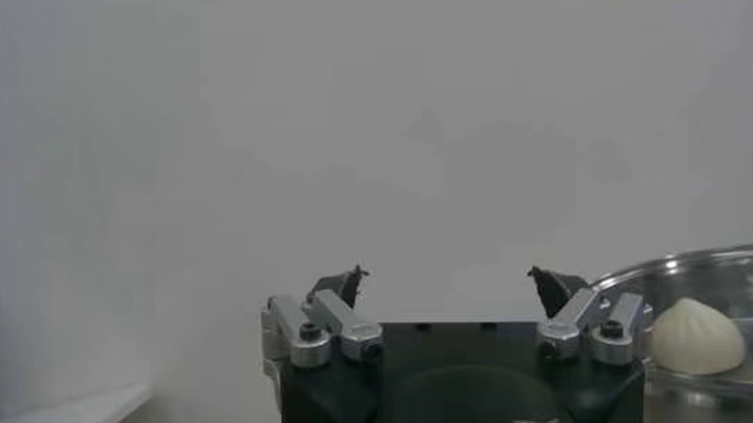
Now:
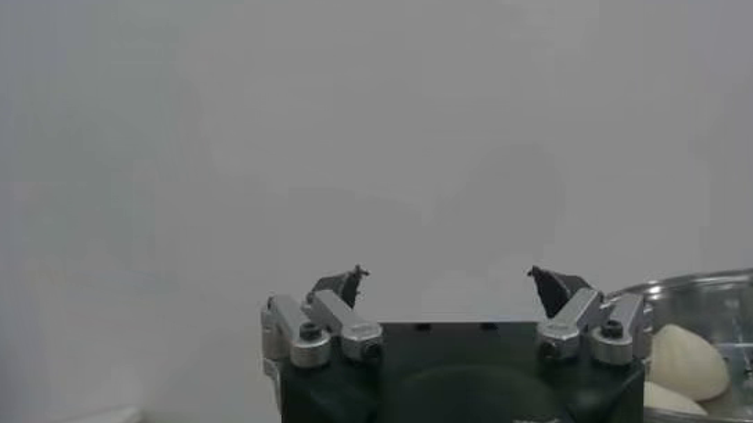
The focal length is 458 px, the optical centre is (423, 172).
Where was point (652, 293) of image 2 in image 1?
[669, 267]
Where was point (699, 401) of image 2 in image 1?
[715, 373]
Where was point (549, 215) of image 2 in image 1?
[560, 192]
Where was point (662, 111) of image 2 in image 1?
[675, 87]
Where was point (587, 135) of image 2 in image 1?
[599, 111]
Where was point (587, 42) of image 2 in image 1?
[600, 15]
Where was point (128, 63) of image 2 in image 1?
[130, 37]
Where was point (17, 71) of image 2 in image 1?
[17, 45]
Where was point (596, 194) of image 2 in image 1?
[608, 171]
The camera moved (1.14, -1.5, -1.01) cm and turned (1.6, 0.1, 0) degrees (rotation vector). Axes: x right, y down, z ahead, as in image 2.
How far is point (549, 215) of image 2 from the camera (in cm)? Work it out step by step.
In image 1: (560, 192)
Lens distortion: small
With the camera's turn undone = (560, 192) rotated by (-1.6, -0.1, 0) degrees = (559, 205)
Disparity in x = 559 − 549 = 10 px
Pixels from centre = 559 − 423 = 136 px
Depth = (focal length × move right − pixels from centre × move ahead) / disparity = (458 × 1.14 − 136 × (-1.01)) / 10 = (522.12 − (-137.36)) / 10 = 659.48 / 10 = 65.9 cm
